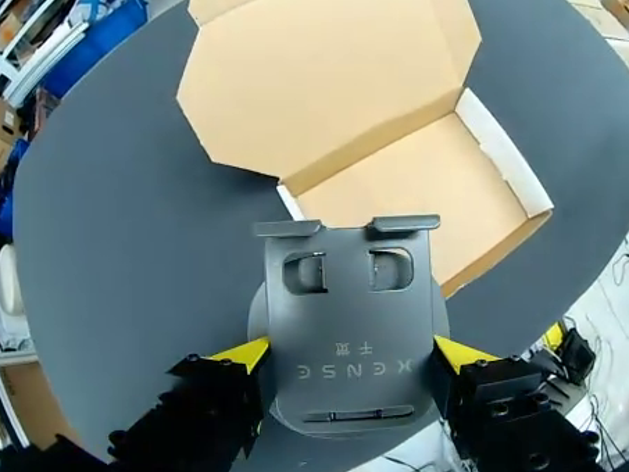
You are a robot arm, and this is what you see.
- farther object (point (313, 21) | the phone stand at pixel (349, 311)): Point (313, 21)
- point (371, 40) vs point (345, 295) closest: Point (345, 295)
- point (190, 261) camera depth: 11 inches
- estimated depth of point (314, 61): 8 inches
- which farther point (288, 396) or point (504, 95): Point (504, 95)
- Euclidean distance the phone stand at pixel (349, 311) to point (504, 95): 13 inches
